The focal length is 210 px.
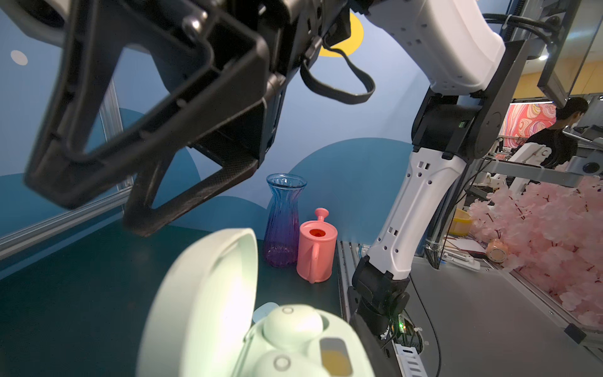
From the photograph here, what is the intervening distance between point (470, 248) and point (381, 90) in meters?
0.631

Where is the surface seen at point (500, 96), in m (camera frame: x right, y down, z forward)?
(0.237, -0.124, 0.246)

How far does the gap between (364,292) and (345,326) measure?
33.1cm

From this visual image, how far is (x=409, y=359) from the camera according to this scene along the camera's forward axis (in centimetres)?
39.1

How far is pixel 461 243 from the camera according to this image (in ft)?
2.617

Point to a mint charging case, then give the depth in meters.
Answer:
(339,329), 0.077 meters

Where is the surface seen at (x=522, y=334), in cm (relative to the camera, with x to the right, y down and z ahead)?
(51.2, 25.8, 47.4)

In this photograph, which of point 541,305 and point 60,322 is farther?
point 541,305

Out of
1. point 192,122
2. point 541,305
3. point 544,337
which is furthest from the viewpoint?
point 541,305

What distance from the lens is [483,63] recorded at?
0.729 feet

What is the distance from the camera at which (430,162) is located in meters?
0.303

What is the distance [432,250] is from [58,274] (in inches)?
38.50

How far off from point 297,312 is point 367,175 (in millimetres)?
617

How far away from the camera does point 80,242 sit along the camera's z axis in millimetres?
572

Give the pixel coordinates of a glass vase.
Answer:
(282, 221)

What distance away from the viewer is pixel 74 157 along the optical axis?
0.061 m

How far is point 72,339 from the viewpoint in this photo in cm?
35.3

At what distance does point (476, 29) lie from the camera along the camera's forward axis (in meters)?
0.195

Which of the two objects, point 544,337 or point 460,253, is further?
point 460,253
